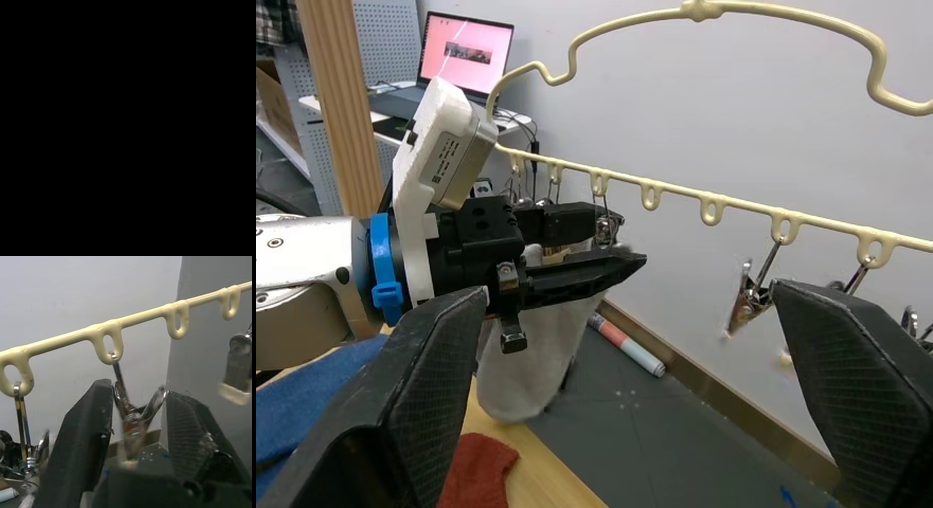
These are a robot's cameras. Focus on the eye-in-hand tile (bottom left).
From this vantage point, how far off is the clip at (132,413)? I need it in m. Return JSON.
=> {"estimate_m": 0.10}
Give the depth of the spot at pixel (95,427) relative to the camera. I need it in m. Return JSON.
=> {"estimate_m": 0.07}
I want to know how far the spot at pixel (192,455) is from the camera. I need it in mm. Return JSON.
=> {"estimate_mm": 70}
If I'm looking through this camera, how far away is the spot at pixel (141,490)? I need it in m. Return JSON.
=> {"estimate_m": 0.05}
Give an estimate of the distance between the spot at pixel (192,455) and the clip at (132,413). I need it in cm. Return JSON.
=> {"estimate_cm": 4}
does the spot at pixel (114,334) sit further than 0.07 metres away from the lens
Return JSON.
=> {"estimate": true}
